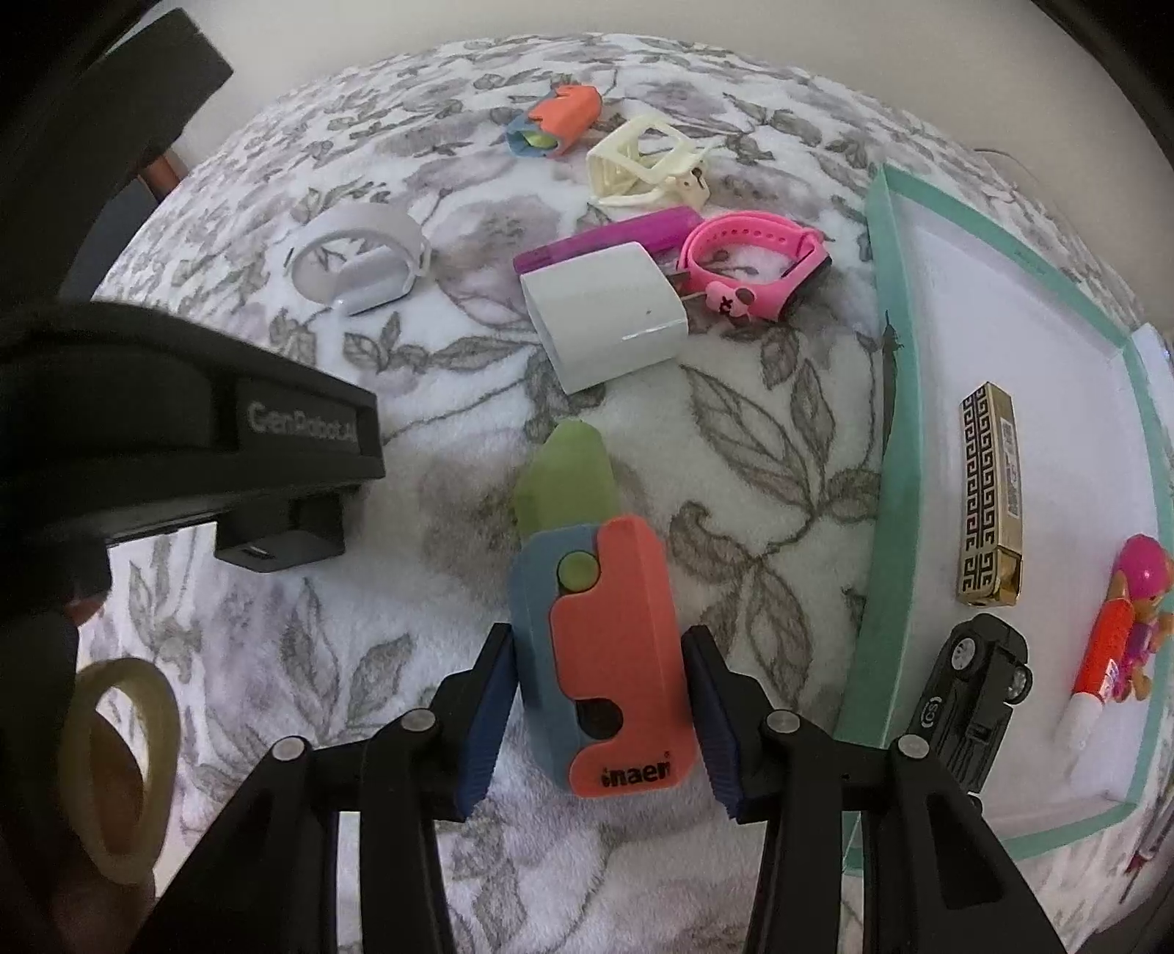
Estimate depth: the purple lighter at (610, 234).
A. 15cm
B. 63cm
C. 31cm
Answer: A.
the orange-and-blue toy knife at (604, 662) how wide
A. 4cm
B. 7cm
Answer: A.
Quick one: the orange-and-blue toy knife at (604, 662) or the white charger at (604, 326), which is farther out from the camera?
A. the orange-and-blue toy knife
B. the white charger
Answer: B.
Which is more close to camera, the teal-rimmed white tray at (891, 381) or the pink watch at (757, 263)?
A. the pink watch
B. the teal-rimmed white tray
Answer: B.
